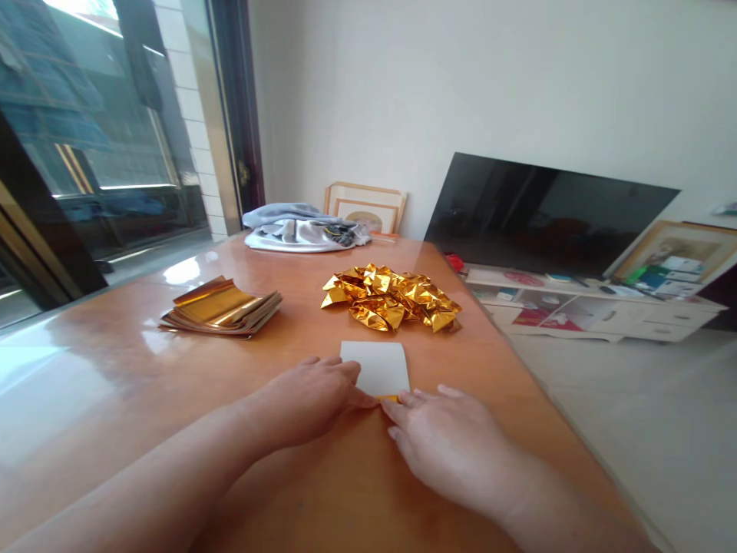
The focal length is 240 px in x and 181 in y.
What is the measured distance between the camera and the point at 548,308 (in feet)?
5.827

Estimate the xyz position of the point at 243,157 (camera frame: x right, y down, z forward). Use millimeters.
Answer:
(-571, -728, 1204)

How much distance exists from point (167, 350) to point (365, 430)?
33.5cm

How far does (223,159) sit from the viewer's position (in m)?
1.192

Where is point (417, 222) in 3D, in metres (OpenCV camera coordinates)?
(0.302, -0.430, 1.487)

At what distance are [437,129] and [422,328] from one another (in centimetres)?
136.7

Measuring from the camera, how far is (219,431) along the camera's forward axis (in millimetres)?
185

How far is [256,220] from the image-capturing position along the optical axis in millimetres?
966

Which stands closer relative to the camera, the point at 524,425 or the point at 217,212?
the point at 524,425

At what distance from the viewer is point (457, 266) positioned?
4.571 ft

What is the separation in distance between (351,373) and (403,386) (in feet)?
0.340

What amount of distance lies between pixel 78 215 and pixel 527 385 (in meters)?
1.491

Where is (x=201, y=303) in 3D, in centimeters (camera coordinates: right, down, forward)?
(-28.9, 6.3, 44.4)

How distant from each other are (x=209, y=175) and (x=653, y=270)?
290.2 cm

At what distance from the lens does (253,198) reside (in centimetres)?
134.4

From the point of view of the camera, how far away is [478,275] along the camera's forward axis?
1463mm

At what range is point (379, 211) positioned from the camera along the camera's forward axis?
1.557 meters

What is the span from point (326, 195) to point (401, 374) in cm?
149.8

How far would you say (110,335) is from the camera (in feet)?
1.356
